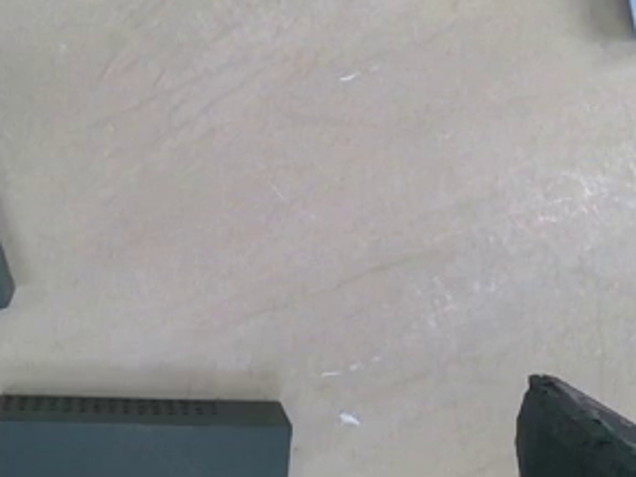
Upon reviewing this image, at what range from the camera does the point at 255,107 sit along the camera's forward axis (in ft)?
1.07

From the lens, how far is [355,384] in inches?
13.83

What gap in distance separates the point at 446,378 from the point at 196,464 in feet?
0.33

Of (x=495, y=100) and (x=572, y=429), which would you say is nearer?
(x=572, y=429)

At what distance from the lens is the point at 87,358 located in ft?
1.08

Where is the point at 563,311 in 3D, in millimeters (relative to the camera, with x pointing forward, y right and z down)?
(363, 92, 28)

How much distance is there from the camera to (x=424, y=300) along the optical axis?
0.35 metres

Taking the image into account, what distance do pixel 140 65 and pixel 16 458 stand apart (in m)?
0.14

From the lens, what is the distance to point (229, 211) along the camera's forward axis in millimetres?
331

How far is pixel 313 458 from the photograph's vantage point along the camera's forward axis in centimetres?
35.3

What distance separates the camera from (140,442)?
0.31 meters

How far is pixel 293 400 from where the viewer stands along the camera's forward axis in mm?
348

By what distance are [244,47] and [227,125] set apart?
0.088ft

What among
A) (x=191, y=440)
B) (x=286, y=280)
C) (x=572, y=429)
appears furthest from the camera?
(x=286, y=280)

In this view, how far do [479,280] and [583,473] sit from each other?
0.773 feet

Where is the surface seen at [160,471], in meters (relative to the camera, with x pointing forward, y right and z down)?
(0.316, -0.053, 0.078)

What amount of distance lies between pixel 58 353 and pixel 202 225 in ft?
0.22

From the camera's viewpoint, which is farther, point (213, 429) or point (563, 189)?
point (563, 189)

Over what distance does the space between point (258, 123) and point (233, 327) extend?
0.07 meters

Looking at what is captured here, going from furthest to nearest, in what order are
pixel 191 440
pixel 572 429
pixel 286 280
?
pixel 286 280 > pixel 191 440 > pixel 572 429

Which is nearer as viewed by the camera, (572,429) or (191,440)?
(572,429)

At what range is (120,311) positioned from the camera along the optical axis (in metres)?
0.33

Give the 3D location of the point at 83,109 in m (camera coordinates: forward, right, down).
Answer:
(0.315, -0.079, -0.043)
